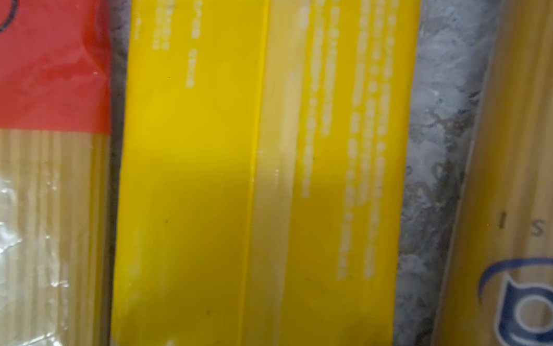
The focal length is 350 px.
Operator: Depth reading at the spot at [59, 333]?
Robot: Maybe 10cm.
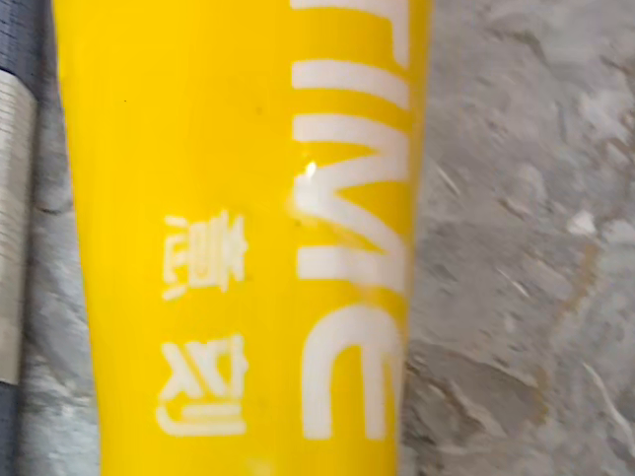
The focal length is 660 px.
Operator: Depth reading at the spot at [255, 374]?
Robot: Maybe 6cm.
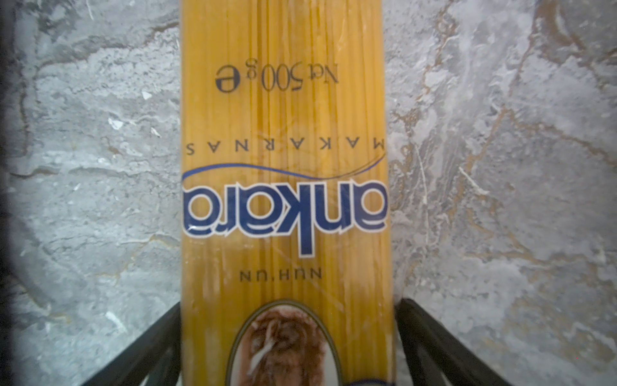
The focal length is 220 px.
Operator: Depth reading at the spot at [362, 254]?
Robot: Maybe 7cm.
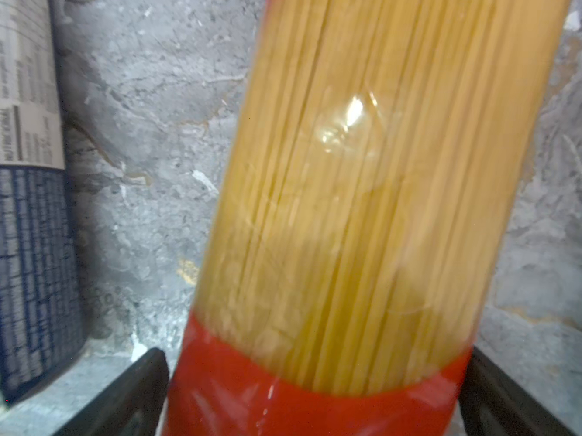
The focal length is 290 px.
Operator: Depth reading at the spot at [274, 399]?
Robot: Maybe 7cm.
